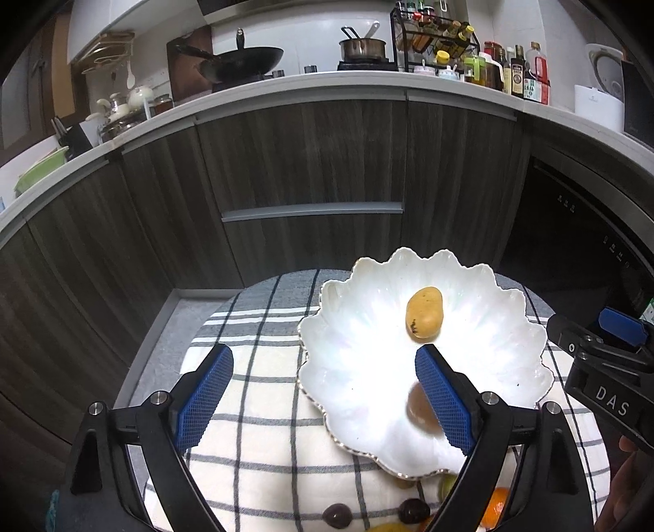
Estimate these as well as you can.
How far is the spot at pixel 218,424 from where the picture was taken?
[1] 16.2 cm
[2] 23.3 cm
2
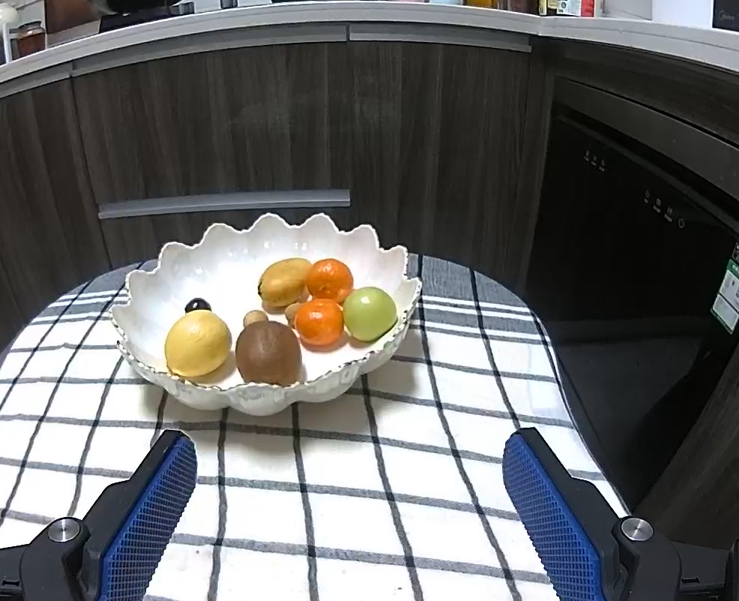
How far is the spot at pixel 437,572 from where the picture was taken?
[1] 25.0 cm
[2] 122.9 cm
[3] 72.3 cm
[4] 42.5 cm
1
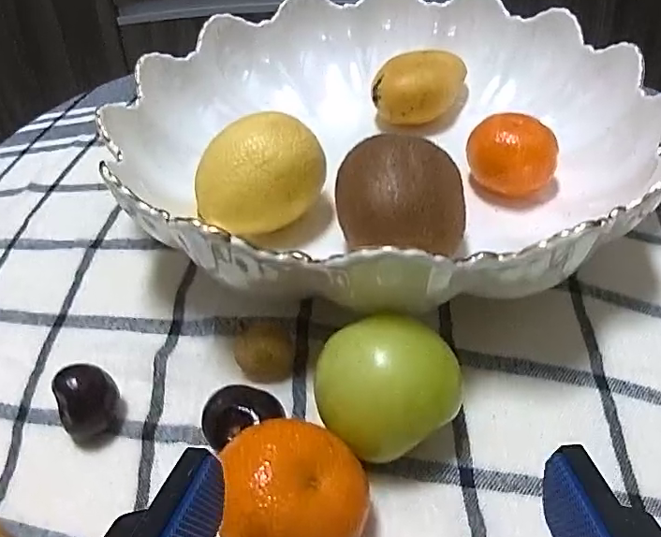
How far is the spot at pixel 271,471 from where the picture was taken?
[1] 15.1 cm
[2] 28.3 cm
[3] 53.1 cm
1
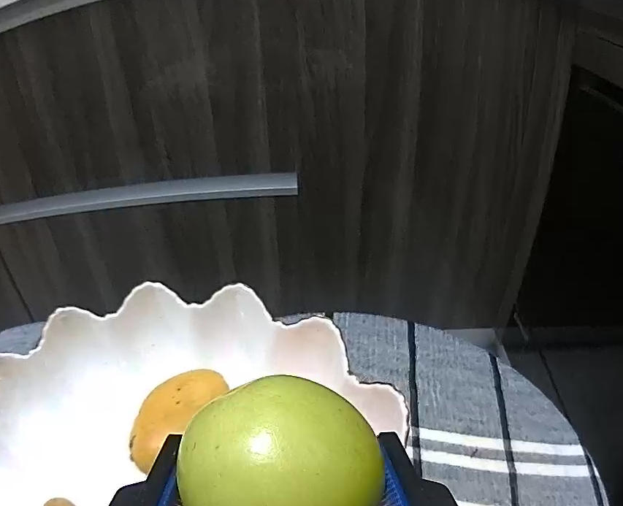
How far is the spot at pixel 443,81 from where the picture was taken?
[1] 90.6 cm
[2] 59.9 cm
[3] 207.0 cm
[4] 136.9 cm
2
